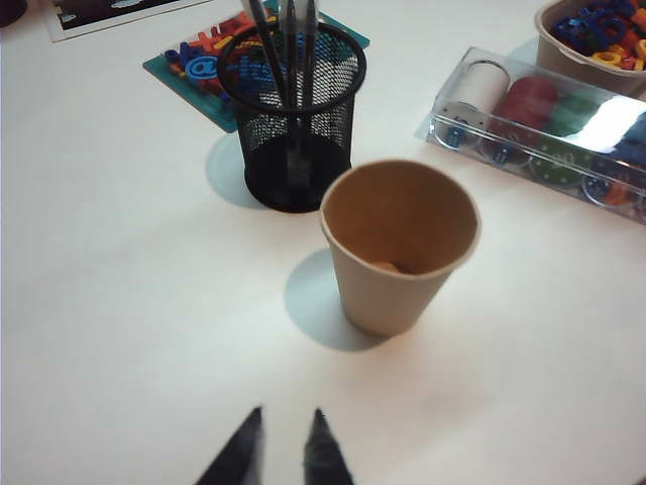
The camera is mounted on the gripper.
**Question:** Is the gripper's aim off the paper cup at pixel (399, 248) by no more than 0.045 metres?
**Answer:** No.

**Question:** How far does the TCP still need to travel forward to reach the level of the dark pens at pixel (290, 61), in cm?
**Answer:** About 25.6 centimetres.

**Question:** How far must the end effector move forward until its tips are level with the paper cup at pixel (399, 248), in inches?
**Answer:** The paper cup at pixel (399, 248): 7.5 inches.

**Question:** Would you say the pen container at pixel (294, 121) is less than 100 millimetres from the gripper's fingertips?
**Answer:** No.

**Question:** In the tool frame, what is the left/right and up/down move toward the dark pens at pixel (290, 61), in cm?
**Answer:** The sideways and vertical offset from the gripper's axis to the dark pens at pixel (290, 61) is 2.0 centimetres to the left and 3.8 centimetres up.

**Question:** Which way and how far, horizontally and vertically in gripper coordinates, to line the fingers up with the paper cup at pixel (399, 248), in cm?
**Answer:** Move the gripper 5.1 centimetres to the right and 6.5 centimetres down.

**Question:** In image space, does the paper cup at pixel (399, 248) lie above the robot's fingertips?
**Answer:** Yes.

